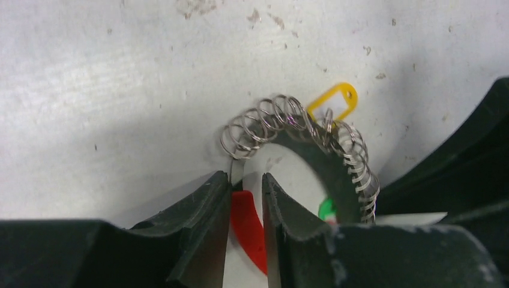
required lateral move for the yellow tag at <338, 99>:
Right.
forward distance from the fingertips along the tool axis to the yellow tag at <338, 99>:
63 mm.
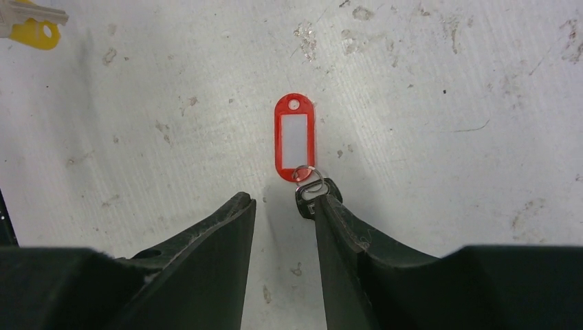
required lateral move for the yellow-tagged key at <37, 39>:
Left.
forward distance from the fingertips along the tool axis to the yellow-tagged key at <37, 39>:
70 mm.
